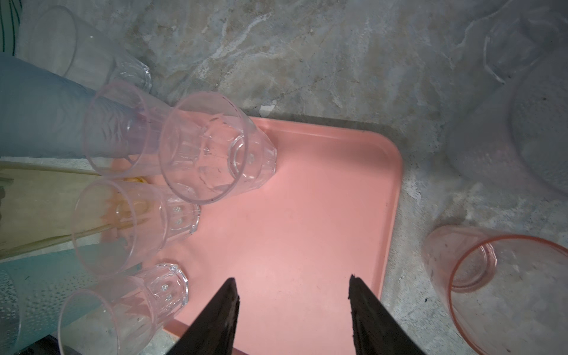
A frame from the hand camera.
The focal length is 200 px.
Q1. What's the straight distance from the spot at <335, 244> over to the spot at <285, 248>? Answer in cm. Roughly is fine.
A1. 6

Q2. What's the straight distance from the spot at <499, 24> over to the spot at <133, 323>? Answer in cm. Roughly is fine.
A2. 44

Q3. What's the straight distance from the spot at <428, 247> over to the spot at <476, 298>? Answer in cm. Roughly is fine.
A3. 7

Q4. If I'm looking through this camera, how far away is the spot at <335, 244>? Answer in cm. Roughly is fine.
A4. 22

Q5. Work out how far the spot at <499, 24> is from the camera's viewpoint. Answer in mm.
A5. 188

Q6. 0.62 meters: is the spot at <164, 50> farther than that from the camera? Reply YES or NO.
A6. NO

